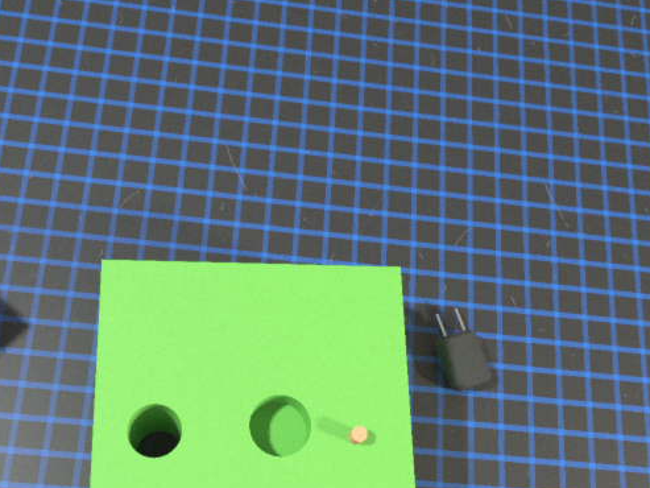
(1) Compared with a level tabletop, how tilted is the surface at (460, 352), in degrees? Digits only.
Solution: 2
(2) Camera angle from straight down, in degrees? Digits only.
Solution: 25
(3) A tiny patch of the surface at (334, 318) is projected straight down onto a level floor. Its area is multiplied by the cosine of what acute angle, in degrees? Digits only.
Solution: 0
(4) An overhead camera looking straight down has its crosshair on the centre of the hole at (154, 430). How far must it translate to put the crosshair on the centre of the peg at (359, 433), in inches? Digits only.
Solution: 4
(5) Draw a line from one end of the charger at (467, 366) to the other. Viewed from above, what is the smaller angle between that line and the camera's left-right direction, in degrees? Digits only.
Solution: 71
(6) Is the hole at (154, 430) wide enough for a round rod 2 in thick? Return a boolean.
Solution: False
